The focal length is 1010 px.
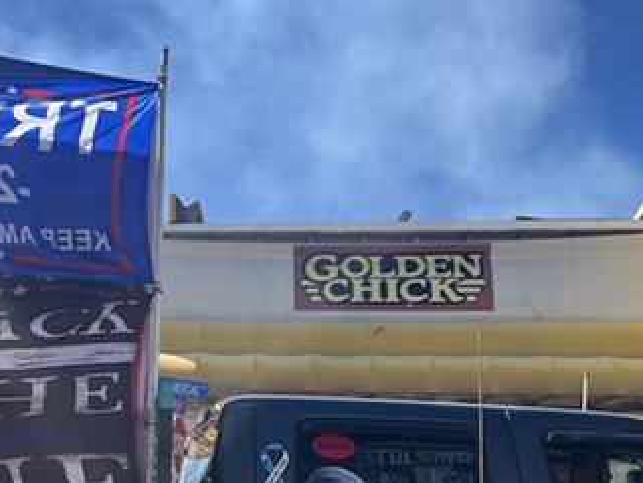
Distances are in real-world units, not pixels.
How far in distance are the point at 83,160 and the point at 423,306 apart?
1123 cm

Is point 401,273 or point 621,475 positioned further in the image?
point 401,273

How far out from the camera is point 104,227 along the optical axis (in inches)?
175

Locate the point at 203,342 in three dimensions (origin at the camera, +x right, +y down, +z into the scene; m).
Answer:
(-1.71, 1.46, 14.46)

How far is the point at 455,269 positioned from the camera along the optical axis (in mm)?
15623

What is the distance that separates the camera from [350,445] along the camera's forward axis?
3.82 metres

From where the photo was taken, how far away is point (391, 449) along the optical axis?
3.85m

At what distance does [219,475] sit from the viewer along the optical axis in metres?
3.68

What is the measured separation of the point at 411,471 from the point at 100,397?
1.31 metres

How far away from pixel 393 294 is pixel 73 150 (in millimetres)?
11168

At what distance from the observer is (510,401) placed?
1411 centimetres

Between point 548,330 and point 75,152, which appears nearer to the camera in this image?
point 75,152

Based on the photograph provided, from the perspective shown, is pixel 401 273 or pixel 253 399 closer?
pixel 253 399

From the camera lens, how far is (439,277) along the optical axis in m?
15.6

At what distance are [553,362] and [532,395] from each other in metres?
0.59

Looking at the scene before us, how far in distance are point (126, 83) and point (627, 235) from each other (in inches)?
491

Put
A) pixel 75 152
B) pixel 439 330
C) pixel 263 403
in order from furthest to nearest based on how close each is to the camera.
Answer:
pixel 439 330 → pixel 75 152 → pixel 263 403

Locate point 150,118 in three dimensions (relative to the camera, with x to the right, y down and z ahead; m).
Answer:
(-0.82, -0.59, 4.80)

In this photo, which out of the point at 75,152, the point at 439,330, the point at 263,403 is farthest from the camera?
the point at 439,330

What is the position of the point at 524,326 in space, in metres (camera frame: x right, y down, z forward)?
(2.88, 1.23, 14.89)

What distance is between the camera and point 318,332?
14611mm

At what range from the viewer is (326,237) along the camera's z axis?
1610 cm

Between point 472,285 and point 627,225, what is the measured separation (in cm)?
278
